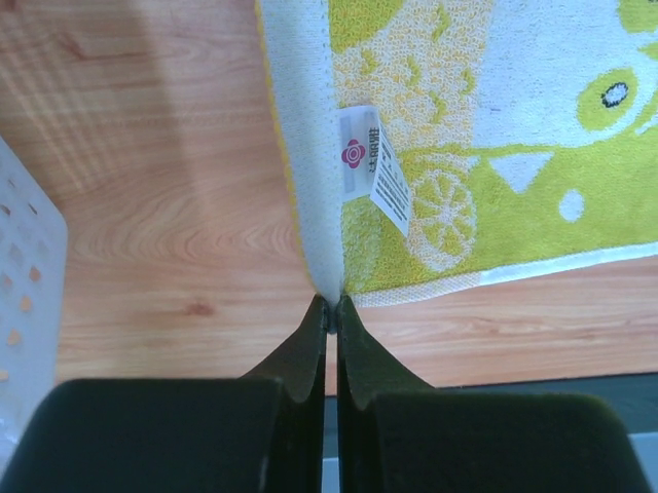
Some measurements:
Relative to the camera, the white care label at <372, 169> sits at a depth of 5.7 inches.
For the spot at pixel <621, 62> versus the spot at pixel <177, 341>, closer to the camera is the spot at pixel <621, 62>.
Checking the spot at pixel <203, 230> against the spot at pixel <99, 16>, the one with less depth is the spot at pixel <99, 16>.
